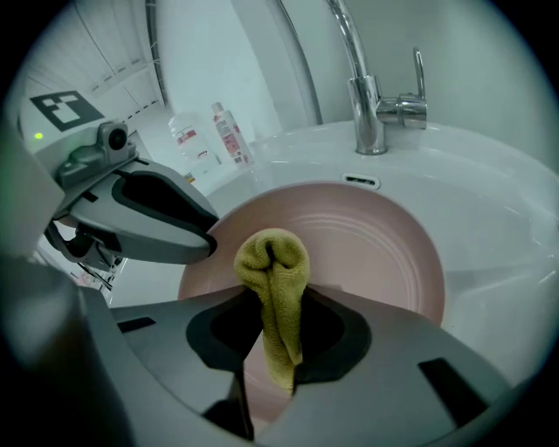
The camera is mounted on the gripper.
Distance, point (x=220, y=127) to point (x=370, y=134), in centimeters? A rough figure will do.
Roughly 38 centimeters.
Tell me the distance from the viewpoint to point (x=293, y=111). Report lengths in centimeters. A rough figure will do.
Roughly 33 centimeters.
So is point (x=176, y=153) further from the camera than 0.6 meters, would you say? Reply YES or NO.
YES.
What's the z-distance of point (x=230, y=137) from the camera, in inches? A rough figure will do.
Roughly 13 inches.
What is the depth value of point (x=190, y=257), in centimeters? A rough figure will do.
Roughly 7 centimeters.
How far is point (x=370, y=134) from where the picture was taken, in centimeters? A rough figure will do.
Roughly 14 centimeters.
